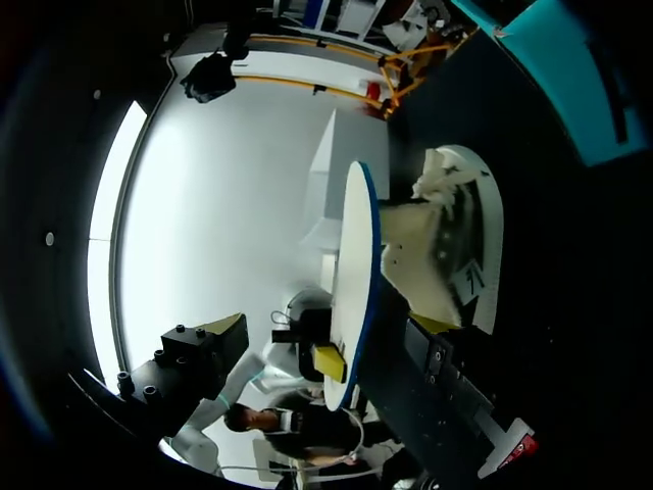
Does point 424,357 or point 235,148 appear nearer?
point 424,357

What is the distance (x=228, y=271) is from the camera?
1.532m

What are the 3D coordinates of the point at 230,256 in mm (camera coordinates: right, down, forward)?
(-758, 106, 1539)

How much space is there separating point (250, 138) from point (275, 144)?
0.234m

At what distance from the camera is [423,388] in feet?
0.787

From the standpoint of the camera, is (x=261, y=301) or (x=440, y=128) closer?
(x=440, y=128)

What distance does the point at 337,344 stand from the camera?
0.649ft

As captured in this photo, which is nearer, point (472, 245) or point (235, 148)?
point (472, 245)

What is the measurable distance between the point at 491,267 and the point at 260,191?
165.1cm

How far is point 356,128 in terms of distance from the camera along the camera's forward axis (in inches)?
18.06

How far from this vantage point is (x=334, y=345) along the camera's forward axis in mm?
196

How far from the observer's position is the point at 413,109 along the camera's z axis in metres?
0.365

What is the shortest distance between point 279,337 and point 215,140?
1863 millimetres

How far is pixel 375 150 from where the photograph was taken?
46.1 centimetres

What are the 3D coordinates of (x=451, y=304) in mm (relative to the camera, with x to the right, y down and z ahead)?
(107, 54, 161)

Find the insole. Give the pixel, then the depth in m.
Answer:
[357, 265], 0.155 m

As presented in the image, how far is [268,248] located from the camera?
1.606 meters

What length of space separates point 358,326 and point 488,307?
0.137m

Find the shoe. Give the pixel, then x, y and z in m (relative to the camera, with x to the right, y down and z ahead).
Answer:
(454, 240), at (0.111, -0.002, 0.168)
